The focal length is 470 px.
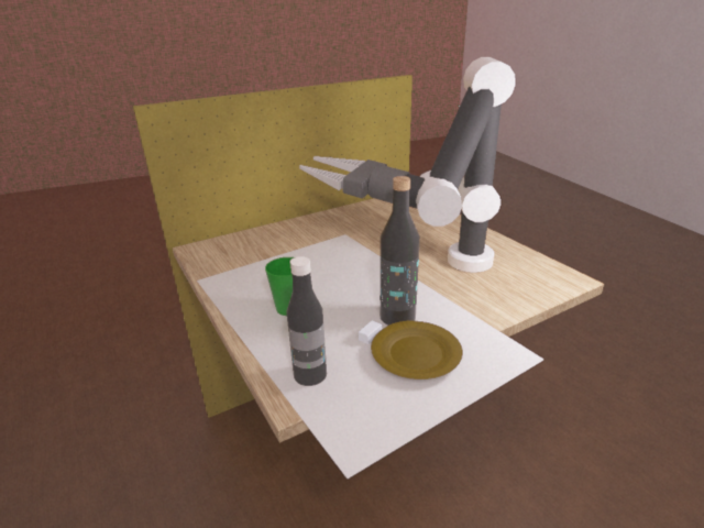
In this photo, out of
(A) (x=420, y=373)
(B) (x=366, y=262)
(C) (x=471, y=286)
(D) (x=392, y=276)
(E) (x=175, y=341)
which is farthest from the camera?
(E) (x=175, y=341)

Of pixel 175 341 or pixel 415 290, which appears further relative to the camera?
pixel 175 341

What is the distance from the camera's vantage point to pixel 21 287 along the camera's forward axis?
244.1cm

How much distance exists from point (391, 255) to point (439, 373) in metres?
0.230

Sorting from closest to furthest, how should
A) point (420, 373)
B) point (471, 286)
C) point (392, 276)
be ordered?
point (420, 373), point (392, 276), point (471, 286)

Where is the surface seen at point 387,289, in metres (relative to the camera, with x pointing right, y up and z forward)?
(0.070, -0.051, 0.928)

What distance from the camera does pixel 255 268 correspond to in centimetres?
118.9

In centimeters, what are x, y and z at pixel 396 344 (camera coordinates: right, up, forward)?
(8.5, -15.5, 90.7)

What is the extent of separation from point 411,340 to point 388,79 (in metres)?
0.897

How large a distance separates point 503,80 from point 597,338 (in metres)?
1.424

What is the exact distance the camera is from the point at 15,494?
4.586ft

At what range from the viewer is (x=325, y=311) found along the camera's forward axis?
1.016 m

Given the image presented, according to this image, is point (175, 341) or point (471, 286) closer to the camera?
point (471, 286)

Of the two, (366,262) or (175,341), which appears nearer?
(366,262)

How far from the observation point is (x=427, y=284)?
1.105 m

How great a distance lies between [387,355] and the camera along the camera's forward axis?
34.41 inches

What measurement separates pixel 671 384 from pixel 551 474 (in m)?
0.676

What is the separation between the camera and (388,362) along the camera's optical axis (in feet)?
2.799

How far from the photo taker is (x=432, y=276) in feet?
3.724

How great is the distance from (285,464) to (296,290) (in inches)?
36.67

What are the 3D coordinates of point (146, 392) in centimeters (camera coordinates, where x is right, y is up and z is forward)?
(-76.2, -47.6, 175.6)

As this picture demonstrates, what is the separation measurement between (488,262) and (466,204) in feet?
0.549

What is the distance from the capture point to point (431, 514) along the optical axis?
4.305ft
